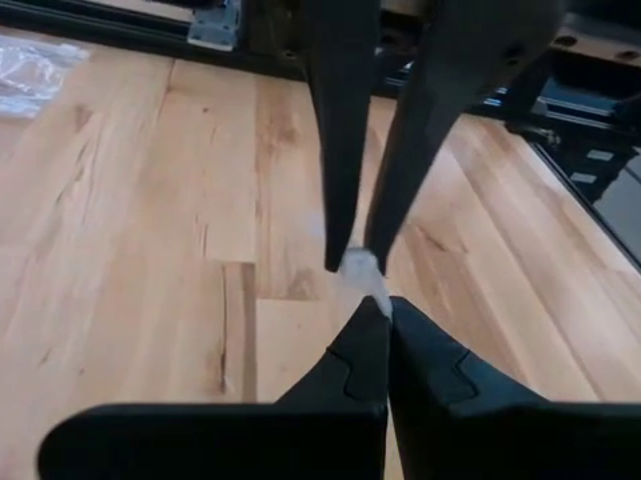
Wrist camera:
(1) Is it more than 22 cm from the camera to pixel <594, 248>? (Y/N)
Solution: Y
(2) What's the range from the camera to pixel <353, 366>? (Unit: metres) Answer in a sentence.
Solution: The camera is separated from pixel <353, 366> by 0.068 m.
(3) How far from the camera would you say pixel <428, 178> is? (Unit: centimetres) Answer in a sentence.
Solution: The range from the camera to pixel <428, 178> is 44.0 cm.
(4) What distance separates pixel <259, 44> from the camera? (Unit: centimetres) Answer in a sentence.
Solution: Pixel <259, 44> has a depth from the camera of 52.2 cm.
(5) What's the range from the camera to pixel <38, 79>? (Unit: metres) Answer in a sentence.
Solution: From the lens, pixel <38, 79> is about 0.409 m away.
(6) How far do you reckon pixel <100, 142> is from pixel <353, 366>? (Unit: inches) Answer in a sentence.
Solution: The real-world distance between pixel <100, 142> and pixel <353, 366> is approximately 14.3 in.
